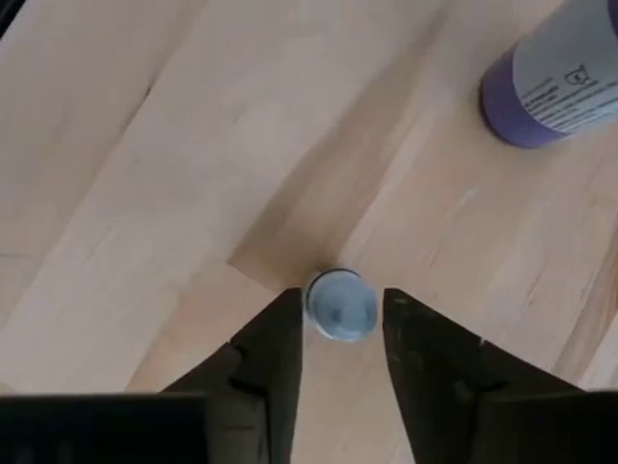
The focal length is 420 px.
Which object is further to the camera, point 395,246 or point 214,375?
point 395,246

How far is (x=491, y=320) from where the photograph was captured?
0.14m

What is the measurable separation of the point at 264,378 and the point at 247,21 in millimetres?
122

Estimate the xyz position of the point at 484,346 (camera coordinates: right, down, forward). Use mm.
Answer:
(30, 20, 73)

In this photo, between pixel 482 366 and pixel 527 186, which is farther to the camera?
pixel 527 186

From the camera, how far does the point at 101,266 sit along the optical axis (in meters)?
0.13

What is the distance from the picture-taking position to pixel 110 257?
0.442 ft

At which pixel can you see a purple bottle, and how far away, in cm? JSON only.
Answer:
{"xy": [590, 67], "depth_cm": 9.9}

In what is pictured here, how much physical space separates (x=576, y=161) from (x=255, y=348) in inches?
5.31

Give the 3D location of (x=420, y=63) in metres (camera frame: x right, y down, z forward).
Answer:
(0.038, -0.058, 0.144)

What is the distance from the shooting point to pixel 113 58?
0.14m

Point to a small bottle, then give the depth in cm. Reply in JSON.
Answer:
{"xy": [340, 306], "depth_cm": 10.8}

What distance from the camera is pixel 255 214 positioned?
13.8 cm

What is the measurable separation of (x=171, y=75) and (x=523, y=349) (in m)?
0.15

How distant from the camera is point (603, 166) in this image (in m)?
0.15

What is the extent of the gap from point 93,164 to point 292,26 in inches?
3.19

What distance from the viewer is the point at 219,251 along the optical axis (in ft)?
0.45

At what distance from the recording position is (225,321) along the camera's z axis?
137 mm
